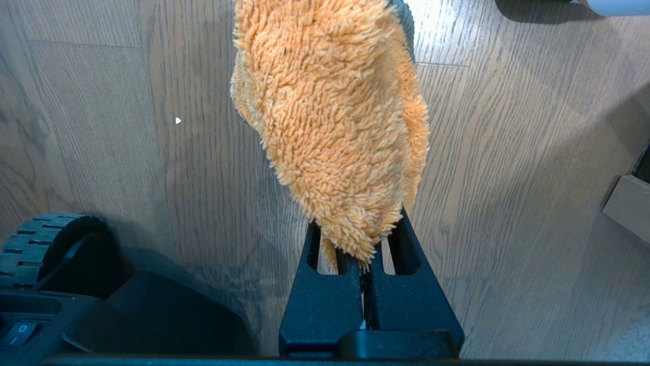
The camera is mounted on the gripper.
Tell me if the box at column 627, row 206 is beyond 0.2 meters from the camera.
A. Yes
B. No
A.

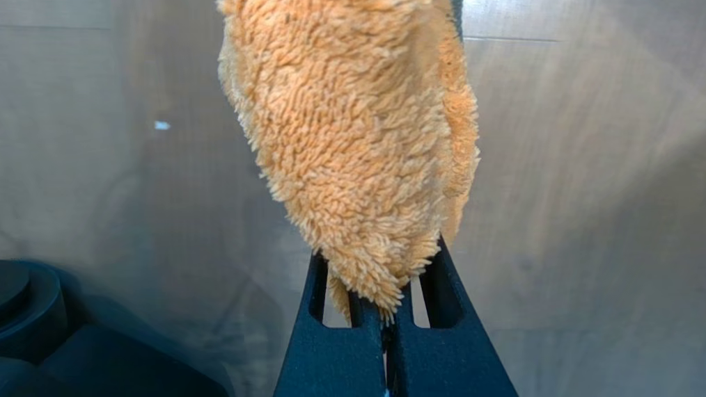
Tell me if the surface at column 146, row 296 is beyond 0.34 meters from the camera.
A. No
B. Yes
B.

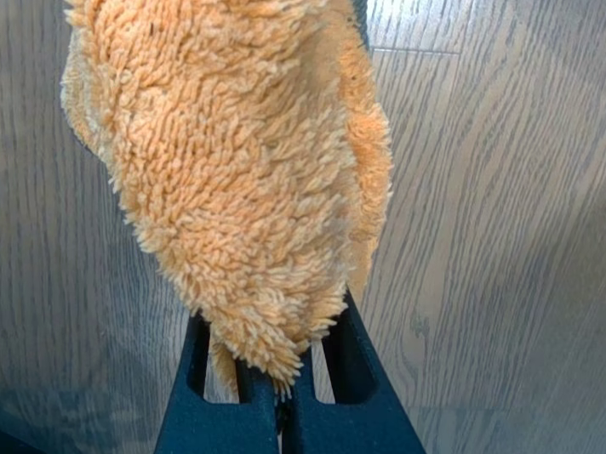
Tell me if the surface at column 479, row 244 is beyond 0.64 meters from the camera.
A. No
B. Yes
A.

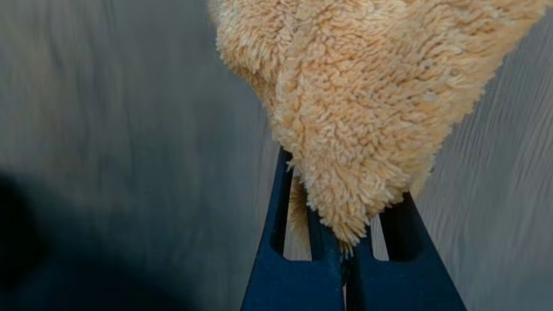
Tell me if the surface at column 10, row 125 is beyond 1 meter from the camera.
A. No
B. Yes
A.

